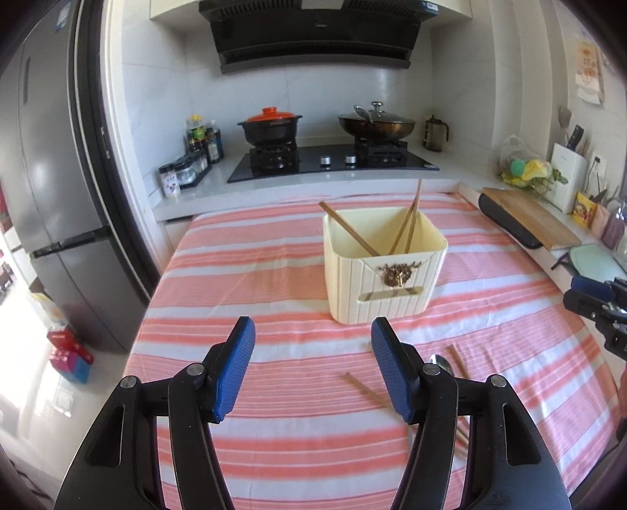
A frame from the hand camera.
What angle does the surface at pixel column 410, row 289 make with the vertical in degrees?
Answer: 2
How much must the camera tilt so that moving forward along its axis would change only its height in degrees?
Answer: 53
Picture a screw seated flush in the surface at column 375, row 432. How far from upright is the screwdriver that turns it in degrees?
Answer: 0
